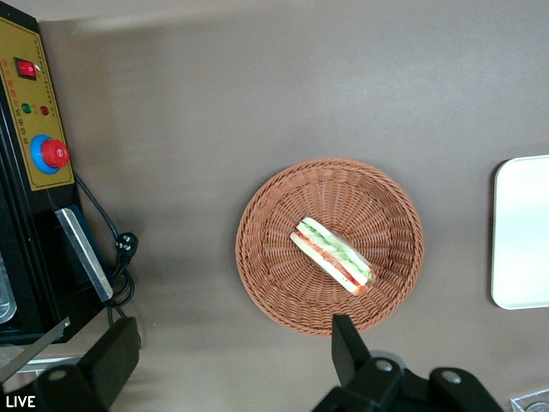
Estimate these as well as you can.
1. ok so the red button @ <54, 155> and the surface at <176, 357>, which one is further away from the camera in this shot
The surface at <176, 357>
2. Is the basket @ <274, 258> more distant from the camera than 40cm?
Yes
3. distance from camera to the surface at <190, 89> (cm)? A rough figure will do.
53cm
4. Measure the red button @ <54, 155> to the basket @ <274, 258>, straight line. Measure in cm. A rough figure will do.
38cm
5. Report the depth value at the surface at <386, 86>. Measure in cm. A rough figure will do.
52cm
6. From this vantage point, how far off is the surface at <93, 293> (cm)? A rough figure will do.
57cm
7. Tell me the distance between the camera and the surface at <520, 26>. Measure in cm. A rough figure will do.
50cm
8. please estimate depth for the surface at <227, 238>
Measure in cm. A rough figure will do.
58cm
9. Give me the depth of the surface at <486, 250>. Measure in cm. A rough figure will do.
57cm
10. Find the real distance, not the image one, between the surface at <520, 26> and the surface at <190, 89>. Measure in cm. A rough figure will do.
51cm
